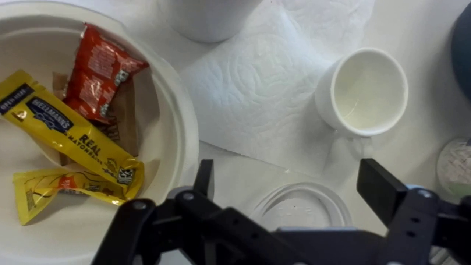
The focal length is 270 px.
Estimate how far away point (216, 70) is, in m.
0.21
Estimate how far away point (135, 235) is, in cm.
9.2
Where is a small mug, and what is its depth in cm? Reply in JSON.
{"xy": [367, 92], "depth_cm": 21.9}
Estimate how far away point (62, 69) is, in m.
0.17
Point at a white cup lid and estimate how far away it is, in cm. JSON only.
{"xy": [303, 205], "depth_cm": 22.9}
